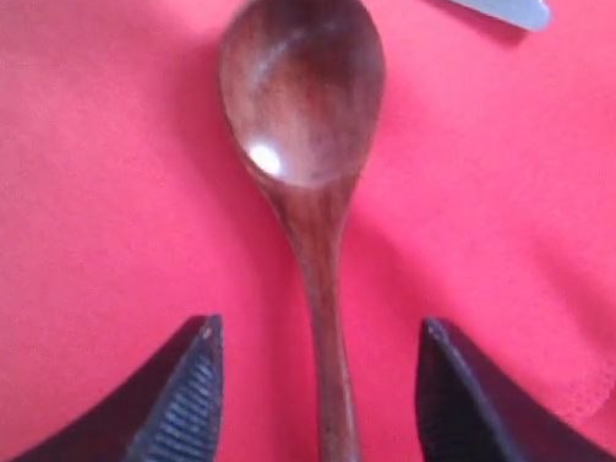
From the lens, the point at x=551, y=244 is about 17.5cm away.
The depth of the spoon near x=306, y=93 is 14.8cm.
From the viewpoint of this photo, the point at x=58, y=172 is 15.2cm away.
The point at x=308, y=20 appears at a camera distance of 14.1cm.
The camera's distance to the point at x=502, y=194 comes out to 16.9cm.
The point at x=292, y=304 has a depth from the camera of 16.9cm.
